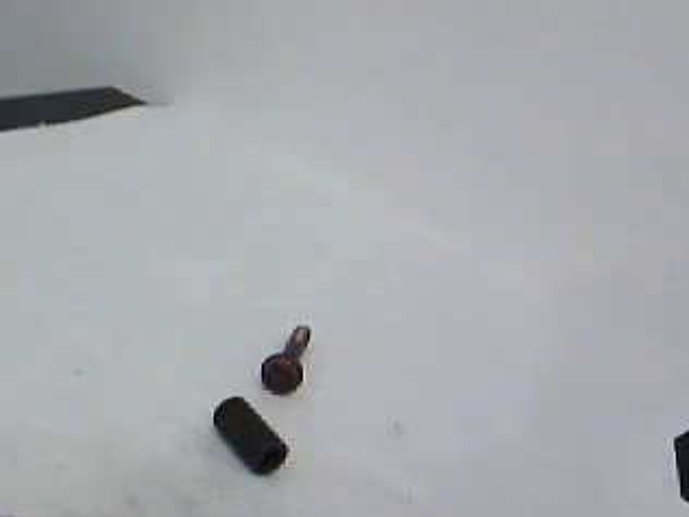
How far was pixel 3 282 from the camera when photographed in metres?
0.506

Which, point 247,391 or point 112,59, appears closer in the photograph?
point 247,391

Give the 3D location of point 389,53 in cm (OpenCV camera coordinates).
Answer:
(2.9, -14.1, 76.1)

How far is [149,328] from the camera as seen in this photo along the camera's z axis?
0.517m

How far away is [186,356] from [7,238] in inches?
4.89

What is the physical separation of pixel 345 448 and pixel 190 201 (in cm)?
26.5

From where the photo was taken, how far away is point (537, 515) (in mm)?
488

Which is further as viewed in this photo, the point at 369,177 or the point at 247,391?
the point at 369,177

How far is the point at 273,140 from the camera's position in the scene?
817mm

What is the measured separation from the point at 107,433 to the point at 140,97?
0.481m

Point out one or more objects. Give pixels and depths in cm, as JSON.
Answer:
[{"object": "loose sleeve", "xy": [251, 437], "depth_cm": 43.9}]

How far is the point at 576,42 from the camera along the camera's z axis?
705 mm

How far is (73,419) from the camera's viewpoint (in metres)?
0.423

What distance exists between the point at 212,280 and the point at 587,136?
27.1 centimetres

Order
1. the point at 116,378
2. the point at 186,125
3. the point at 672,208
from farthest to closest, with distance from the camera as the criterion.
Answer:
the point at 186,125, the point at 672,208, the point at 116,378

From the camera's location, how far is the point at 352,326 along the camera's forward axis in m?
0.606

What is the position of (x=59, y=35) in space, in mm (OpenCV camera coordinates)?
(-234, -184, 878)

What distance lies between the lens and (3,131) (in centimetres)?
69.4
